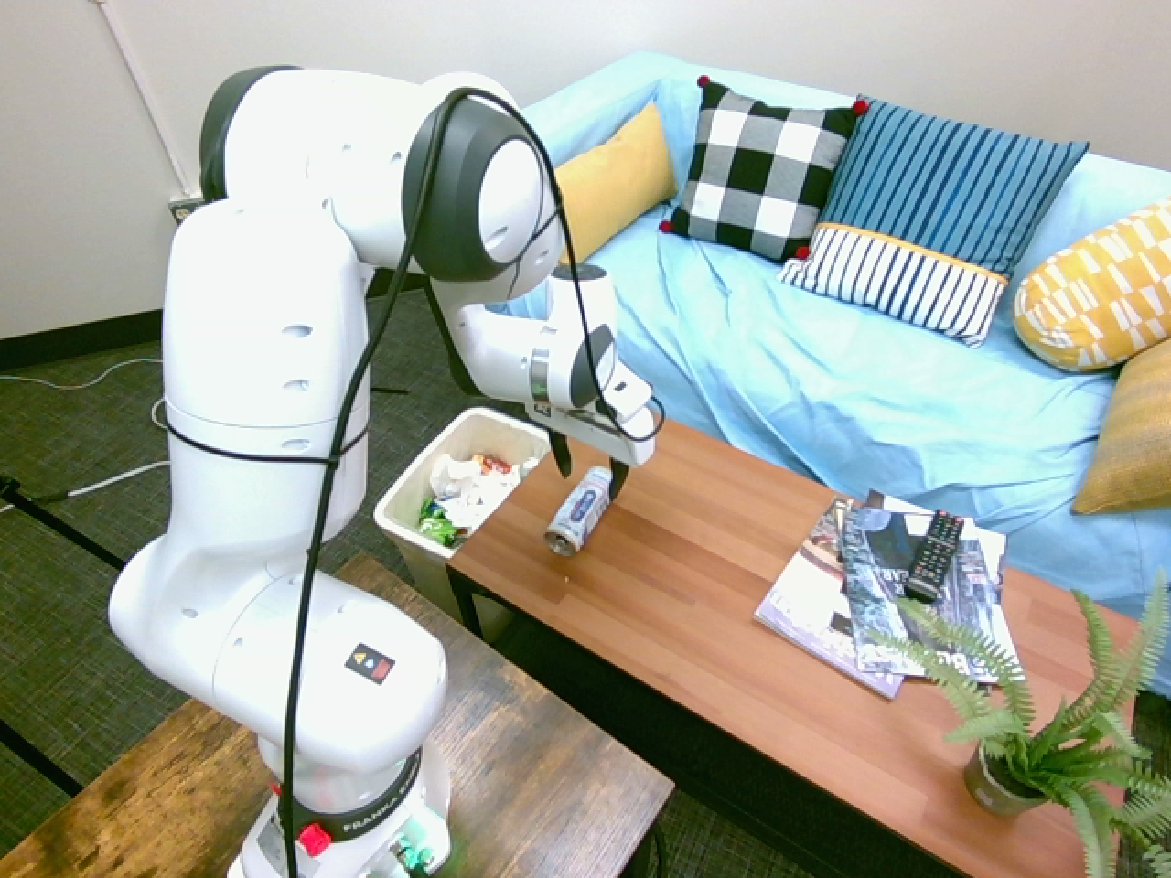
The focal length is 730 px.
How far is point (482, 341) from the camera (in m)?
0.806
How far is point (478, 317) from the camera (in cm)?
77.1
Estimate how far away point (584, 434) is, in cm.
99.0
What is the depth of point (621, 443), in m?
0.950
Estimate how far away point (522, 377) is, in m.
0.809
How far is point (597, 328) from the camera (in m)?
0.824
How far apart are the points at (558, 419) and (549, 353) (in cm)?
22.4
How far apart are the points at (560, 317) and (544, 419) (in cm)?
24.4
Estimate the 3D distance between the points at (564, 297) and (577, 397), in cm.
11.7
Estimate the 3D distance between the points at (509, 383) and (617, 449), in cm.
20.6
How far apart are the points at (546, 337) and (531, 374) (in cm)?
4.3
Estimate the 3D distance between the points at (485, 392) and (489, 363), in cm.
4.2
